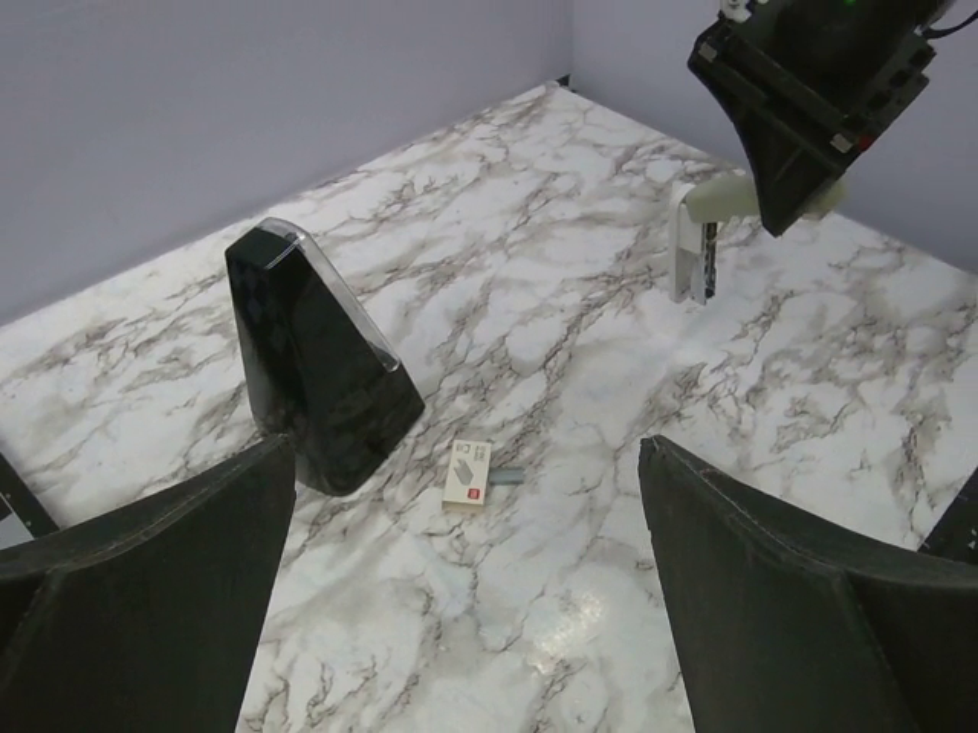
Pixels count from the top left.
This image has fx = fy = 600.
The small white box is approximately 3 centimetres in width.
